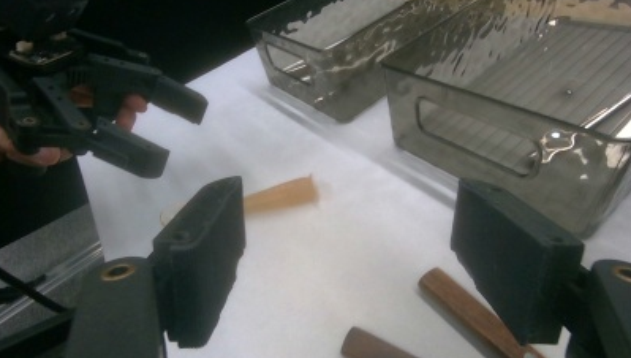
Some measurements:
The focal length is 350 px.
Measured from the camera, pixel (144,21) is 100 centimetres away.
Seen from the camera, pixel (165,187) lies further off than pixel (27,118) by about 15 centimetres.
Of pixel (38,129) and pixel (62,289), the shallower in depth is pixel (38,129).
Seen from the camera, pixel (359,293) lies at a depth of 21 centimetres.
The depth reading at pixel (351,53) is 29 centimetres.
